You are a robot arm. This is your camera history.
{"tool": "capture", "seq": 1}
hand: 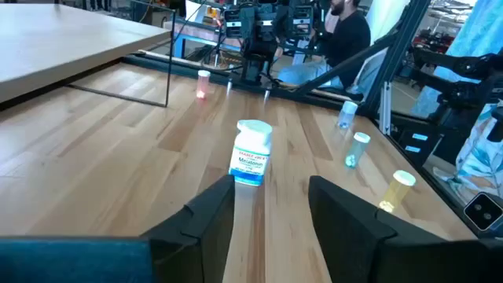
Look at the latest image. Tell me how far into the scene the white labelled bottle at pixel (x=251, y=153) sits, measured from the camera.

It's roughly 0.331 m from the lens.

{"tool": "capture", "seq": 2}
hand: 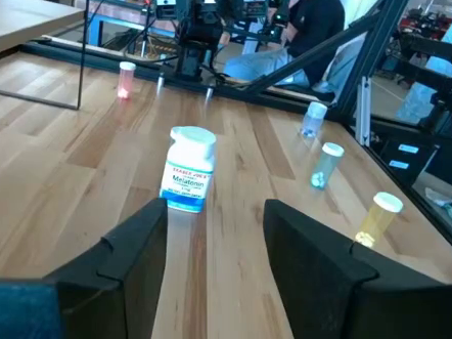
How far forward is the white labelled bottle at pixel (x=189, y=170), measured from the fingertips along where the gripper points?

The white labelled bottle at pixel (x=189, y=170) is 0.210 m ahead.

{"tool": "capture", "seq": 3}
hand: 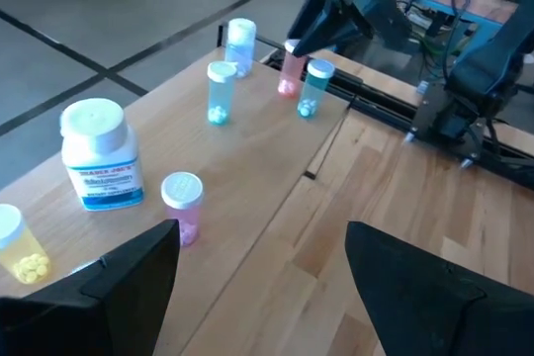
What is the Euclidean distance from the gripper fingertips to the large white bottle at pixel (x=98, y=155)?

About 0.154 m.

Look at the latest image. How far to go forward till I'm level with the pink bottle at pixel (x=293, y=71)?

Approximately 0.322 m.

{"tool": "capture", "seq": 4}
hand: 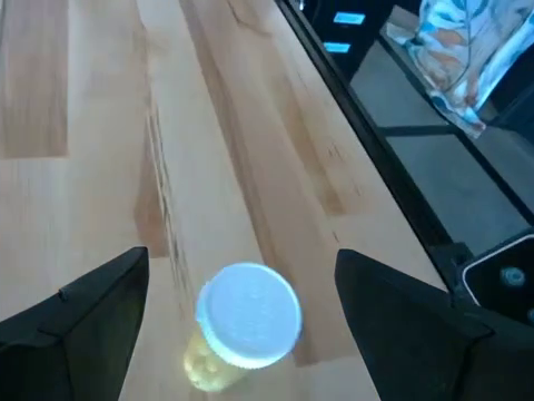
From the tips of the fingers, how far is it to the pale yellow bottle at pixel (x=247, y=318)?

Looks like 0.019 m.

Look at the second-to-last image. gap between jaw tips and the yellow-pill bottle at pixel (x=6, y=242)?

I'd put it at 0.156 m.

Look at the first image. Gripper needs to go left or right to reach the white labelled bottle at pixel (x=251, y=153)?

Should be left.

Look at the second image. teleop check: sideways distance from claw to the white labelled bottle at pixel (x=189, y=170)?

Roughly 0.013 m to the left for the white labelled bottle at pixel (x=189, y=170).

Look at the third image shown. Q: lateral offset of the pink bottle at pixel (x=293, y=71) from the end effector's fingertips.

Roughly 0.054 m to the right for the pink bottle at pixel (x=293, y=71).

